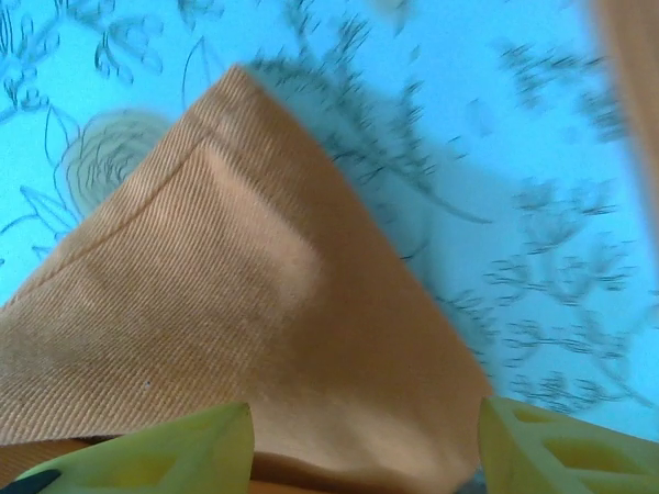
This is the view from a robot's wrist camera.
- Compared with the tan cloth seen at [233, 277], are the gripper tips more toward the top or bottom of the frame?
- bottom
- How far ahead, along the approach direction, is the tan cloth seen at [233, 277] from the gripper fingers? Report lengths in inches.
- 1.3 in
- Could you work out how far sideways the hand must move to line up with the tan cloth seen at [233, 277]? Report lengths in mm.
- 35 mm left
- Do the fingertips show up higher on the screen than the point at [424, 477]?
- yes
